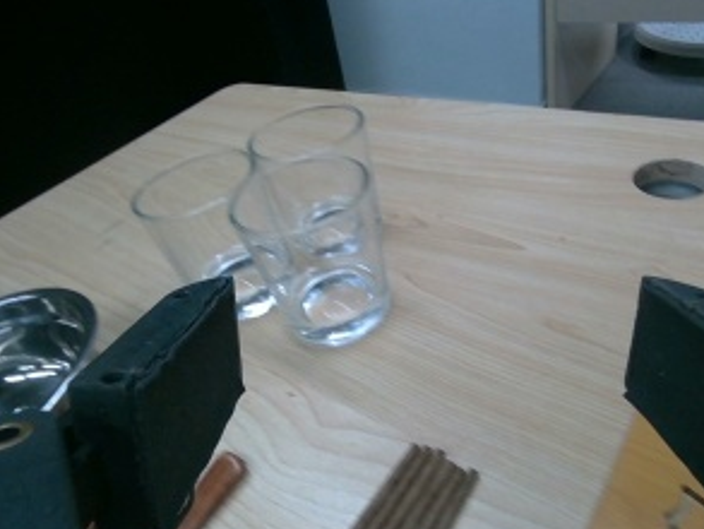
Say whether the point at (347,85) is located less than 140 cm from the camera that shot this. No
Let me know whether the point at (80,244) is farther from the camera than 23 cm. Yes
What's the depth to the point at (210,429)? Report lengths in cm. 8.5 cm
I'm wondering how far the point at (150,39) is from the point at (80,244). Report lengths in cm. 121.4 cm
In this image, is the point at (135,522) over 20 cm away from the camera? No
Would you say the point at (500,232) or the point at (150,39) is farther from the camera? The point at (150,39)
